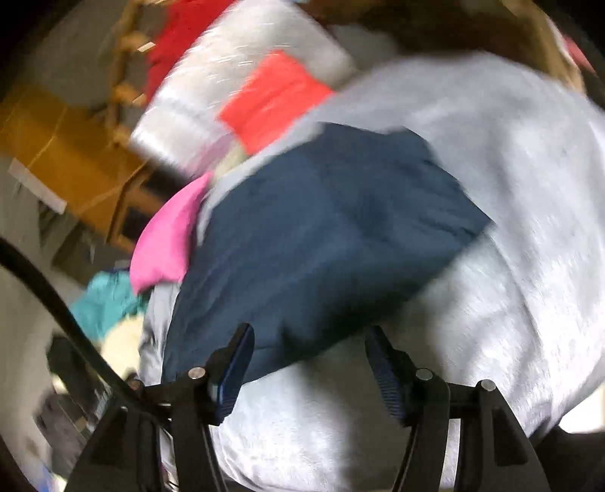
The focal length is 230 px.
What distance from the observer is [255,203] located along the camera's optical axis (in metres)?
0.293

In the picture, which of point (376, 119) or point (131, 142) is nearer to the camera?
point (376, 119)

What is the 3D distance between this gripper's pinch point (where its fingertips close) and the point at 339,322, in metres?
0.040

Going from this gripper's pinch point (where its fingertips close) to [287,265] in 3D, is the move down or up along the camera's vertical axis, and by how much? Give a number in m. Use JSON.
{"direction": "up", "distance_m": 0.038}

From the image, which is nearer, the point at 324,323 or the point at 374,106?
the point at 324,323

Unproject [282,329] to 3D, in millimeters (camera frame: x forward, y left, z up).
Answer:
(173, 19, -48)

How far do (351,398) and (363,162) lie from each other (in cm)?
20.3

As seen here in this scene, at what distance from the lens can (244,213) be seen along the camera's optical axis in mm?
296

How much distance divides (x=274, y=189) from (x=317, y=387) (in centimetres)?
22.9

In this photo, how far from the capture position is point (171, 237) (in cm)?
58.9

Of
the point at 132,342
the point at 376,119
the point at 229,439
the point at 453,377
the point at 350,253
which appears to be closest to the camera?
the point at 453,377

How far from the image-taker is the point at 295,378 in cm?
20.3

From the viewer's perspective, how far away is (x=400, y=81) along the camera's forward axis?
335mm

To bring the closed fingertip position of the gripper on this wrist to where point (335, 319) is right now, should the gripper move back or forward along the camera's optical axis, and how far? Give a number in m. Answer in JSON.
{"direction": "forward", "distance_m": 0.033}

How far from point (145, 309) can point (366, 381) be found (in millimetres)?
904

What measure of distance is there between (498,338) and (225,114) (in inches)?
41.43

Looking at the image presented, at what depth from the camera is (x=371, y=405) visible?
0.474 feet

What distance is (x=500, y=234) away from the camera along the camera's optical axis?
124 millimetres

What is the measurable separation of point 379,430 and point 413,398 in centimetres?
10.4

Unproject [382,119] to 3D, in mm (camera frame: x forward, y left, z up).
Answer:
(301, -120, 234)

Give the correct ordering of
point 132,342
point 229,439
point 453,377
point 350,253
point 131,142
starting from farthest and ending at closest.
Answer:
point 131,142 > point 132,342 > point 229,439 > point 350,253 > point 453,377

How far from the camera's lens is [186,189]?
66.7 cm

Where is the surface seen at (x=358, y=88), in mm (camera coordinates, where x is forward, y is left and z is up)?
(470, -138, 469)

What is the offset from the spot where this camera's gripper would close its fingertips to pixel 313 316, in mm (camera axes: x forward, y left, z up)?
(37, -4, 1)

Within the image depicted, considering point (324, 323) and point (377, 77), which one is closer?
point (324, 323)

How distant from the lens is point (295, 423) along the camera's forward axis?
178 mm

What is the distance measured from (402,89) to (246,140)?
2.049 ft
